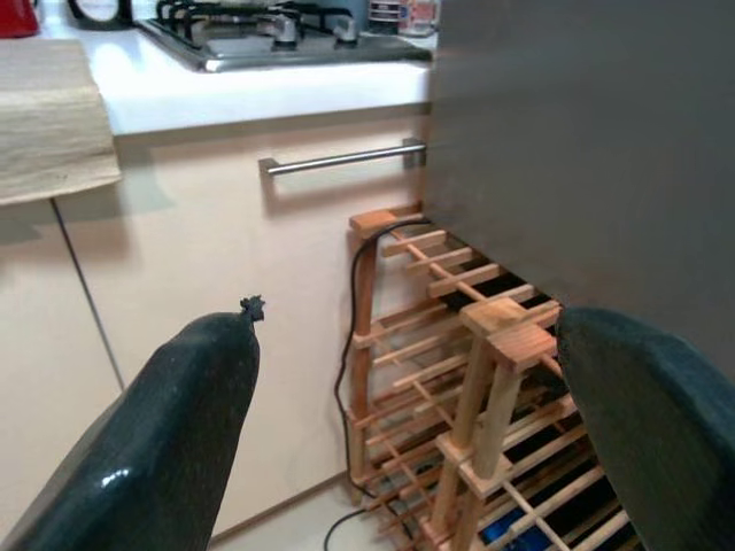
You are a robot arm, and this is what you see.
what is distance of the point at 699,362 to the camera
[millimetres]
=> about 70 millimetres
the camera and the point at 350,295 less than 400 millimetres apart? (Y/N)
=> N
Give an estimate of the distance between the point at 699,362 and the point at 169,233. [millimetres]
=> about 473 millimetres
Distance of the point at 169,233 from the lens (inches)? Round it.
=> about 18 inches
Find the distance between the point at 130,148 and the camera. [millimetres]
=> about 405 millimetres
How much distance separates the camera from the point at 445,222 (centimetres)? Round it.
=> about 55 centimetres
